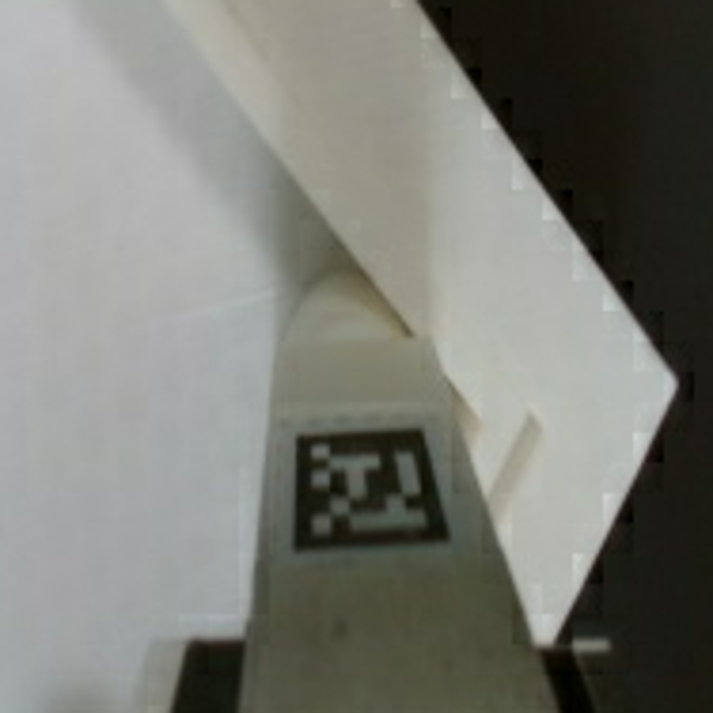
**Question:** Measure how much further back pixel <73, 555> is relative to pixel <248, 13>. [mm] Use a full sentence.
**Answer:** With pixel <248, 13> set to zero depth, pixel <73, 555> sits at 44 mm.

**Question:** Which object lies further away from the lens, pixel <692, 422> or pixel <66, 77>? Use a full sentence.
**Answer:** Between pixel <692, 422> and pixel <66, 77>, the one lying at greater depth is pixel <692, 422>.

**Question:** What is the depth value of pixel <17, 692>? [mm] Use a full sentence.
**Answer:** As far as I can tell, pixel <17, 692> is 157 mm from the camera.

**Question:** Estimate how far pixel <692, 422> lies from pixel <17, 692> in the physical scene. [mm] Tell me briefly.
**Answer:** As the crow flies, pixel <17, 692> to pixel <692, 422> is 183 mm.

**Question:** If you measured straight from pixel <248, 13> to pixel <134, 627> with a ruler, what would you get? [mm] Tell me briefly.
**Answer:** distance from pixel <248, 13> to pixel <134, 627> is roughly 97 mm

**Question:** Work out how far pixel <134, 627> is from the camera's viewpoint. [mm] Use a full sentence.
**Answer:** In this image, the depth of pixel <134, 627> is roughly 156 mm.

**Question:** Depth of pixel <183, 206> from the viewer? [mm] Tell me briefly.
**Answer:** Along the camera's viewing axis, pixel <183, 206> is 139 mm out.

